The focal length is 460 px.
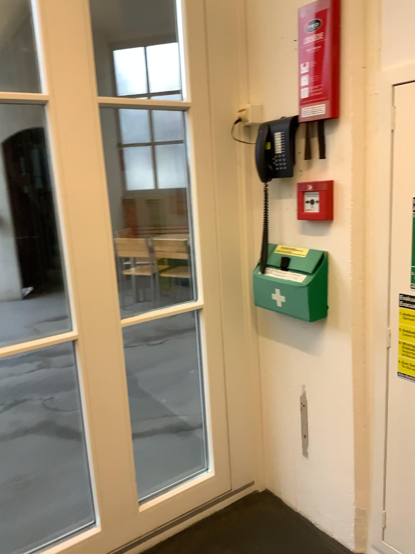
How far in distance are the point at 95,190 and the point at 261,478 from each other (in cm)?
150

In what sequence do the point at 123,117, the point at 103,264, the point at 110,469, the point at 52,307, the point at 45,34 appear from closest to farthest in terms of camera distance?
the point at 45,34
the point at 103,264
the point at 110,469
the point at 123,117
the point at 52,307

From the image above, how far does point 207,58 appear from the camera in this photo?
1.74 meters

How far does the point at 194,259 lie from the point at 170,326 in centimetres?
78

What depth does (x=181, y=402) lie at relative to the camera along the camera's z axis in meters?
2.87

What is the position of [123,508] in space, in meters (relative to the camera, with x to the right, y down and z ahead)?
(-0.33, 0.93, 1.80)

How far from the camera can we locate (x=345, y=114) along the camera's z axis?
1.48 metres

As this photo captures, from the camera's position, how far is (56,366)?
3797 mm

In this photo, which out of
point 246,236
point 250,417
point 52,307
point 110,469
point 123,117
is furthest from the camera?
point 52,307

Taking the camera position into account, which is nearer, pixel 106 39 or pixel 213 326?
pixel 213 326

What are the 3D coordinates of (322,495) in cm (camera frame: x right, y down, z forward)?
(47, 90, 186)

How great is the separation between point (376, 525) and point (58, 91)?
1.85 m

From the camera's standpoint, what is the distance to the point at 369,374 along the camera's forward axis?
5.17 ft

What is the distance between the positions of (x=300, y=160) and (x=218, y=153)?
0.35 metres

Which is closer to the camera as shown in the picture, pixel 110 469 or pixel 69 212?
pixel 69 212

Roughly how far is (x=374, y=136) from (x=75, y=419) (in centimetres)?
239

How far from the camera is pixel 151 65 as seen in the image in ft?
7.93

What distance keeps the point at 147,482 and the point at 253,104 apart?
178 cm

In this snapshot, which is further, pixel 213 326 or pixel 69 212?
pixel 213 326

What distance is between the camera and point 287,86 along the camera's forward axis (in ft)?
5.50

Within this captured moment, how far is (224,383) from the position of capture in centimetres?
203

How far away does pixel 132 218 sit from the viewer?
113 inches

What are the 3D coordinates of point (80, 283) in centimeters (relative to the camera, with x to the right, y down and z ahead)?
(-43, 4, 159)
